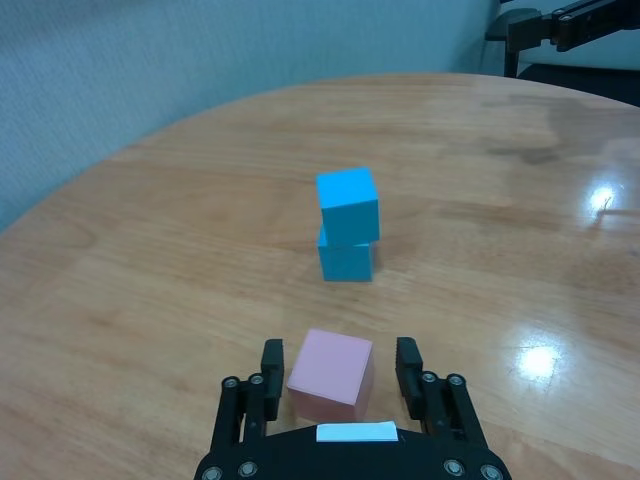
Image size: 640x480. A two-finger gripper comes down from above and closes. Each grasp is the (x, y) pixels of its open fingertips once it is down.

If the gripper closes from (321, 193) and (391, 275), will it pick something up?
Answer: Yes

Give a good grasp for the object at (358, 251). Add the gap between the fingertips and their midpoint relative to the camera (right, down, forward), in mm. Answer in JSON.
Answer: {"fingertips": [[300, 236], [397, 223]], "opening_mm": 56, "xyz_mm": [19, -8, 227]}

